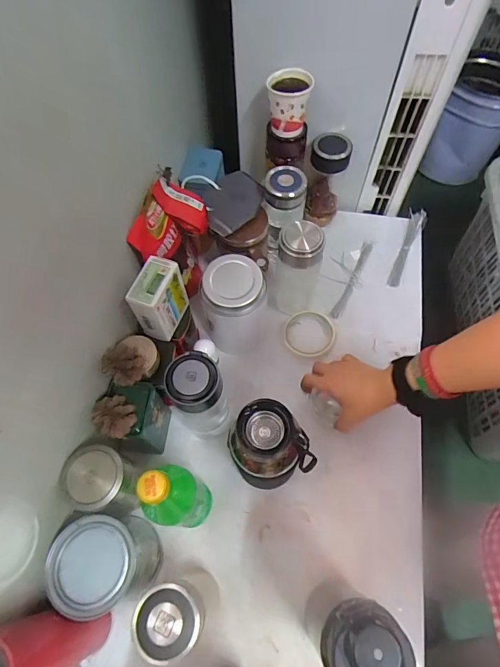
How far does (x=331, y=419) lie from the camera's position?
578mm

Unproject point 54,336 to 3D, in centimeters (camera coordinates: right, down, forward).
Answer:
(-26.3, 0.4, 53.0)

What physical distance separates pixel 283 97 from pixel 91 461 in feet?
1.760

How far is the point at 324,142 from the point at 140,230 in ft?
1.093

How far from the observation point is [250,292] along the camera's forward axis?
54.8 cm

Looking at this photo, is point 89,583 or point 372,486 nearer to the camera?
point 89,583

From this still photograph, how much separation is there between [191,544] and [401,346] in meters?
0.446

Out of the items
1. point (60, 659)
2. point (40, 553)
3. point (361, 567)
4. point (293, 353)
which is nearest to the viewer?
point (60, 659)

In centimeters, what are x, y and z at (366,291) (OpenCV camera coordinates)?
(21.0, -7.7, 71.3)

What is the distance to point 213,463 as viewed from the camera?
57.8 centimetres

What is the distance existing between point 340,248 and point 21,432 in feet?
1.958

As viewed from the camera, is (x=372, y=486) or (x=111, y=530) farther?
(x=372, y=486)

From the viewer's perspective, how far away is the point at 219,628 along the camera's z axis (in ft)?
1.620

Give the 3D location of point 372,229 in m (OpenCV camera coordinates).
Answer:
(0.240, -0.204, 0.769)

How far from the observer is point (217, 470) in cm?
57.5

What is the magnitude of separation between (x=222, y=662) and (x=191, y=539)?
13.9 cm

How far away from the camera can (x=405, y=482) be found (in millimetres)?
539

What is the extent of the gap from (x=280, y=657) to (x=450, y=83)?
828 millimetres

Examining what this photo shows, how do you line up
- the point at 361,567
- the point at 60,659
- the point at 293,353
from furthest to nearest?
the point at 293,353
the point at 361,567
the point at 60,659

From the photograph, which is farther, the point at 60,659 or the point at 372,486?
the point at 372,486

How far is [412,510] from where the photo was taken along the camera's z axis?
524 millimetres

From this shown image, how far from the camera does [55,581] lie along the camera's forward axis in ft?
1.369

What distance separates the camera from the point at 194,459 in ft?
1.908
